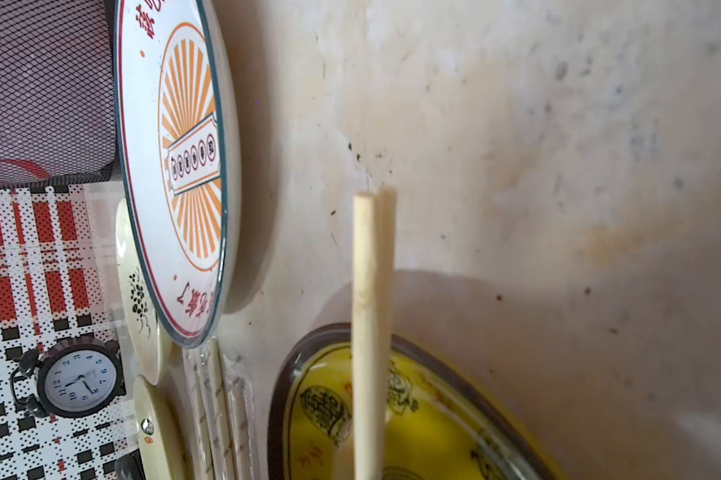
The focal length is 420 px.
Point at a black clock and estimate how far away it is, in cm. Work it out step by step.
Location: (74, 370)
Edges: (60, 340), (72, 418)
Size in the image = sqrt((72 - 60)^2 + (418 - 340)^2) = 79 px
Real size: about 10.9 cm
Depth = focal length * real size / size in the image = 420 * 10.9 / 79 = 57.9 cm
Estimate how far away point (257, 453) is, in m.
0.244
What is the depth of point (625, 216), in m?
0.078
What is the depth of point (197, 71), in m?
0.217
